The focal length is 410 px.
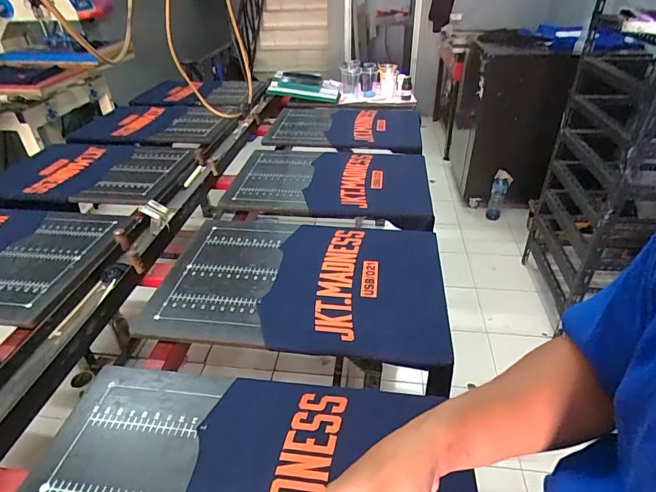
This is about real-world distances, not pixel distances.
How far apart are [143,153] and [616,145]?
7.309ft

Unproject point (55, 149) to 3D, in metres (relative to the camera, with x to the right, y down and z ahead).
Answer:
(-1.347, -0.476, 2.019)

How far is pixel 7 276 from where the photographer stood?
953 millimetres

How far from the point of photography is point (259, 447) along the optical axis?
593 mm

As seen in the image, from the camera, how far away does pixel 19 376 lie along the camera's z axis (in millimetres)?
692

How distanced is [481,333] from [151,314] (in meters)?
1.631

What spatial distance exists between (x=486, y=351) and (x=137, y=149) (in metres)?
1.765

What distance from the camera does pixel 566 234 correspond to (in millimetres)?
2322

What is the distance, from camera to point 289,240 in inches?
40.48

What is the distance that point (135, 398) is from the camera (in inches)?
25.94

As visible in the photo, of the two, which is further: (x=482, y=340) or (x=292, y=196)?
(x=482, y=340)

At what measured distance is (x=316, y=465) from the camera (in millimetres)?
563

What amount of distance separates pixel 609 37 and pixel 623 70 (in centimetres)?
19.2

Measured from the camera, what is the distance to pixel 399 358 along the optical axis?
2.449ft

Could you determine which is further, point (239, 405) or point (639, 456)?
point (239, 405)

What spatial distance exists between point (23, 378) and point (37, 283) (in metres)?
0.281

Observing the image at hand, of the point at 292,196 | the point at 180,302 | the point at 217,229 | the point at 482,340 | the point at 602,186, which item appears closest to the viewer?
the point at 180,302

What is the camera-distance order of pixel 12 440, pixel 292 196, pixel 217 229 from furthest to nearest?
1. pixel 292 196
2. pixel 217 229
3. pixel 12 440

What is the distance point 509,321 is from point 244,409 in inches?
69.50

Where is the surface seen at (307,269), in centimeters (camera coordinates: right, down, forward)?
(-4.7, 5.3, 93.7)

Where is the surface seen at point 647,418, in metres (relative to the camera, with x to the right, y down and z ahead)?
(0.200, 0.108, 0.257)

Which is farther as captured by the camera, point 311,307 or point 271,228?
point 271,228

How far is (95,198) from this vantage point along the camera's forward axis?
1.261 m
